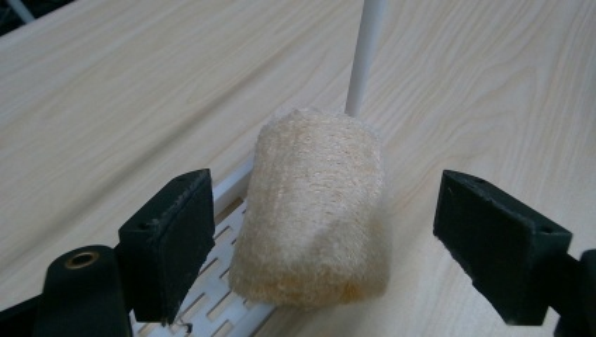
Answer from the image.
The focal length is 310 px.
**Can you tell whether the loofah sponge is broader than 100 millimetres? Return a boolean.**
False

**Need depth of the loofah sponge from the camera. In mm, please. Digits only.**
103

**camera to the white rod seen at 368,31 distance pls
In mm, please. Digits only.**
120

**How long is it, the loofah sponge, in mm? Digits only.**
77

